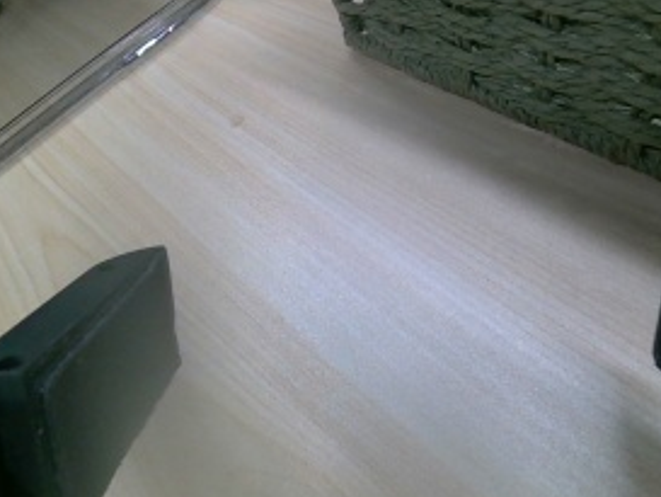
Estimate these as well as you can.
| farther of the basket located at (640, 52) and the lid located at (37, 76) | the lid |
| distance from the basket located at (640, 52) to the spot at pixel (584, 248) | 1.9 in |
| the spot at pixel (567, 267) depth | 5.1 in |
